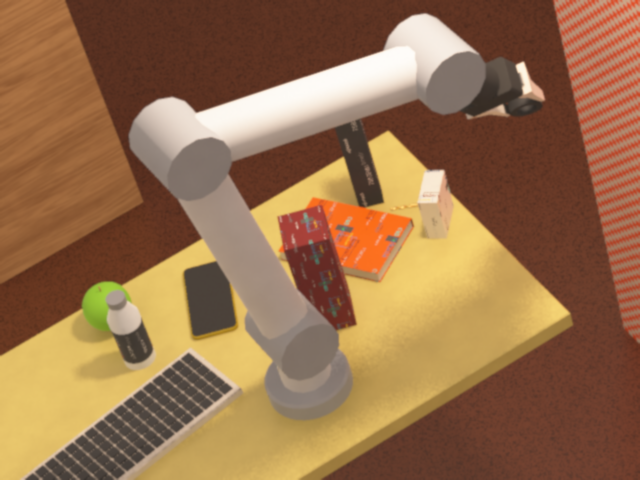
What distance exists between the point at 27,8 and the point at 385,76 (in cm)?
159.5

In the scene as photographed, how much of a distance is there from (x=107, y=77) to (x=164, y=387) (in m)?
1.861

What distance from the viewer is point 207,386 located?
3965 millimetres

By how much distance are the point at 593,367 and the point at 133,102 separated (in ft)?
4.344

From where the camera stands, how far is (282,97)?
3538 millimetres

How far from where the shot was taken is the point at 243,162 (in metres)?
5.451

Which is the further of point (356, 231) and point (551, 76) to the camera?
point (551, 76)

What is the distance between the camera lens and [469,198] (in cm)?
523.1

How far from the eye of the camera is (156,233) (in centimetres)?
536.4

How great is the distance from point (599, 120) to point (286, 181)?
43.11 inches

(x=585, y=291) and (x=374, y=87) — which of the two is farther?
(x=585, y=291)

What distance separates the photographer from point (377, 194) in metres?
4.159

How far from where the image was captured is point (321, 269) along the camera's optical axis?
3912mm

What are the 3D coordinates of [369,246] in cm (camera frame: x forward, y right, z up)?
(408.6, 7.7, -1.0)

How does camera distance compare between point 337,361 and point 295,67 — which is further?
point 295,67

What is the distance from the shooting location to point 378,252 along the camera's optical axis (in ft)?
13.362

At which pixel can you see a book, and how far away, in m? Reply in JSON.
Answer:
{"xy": [364, 237], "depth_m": 4.102}

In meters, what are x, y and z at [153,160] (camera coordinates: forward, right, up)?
(3.499, -0.222, 0.106)
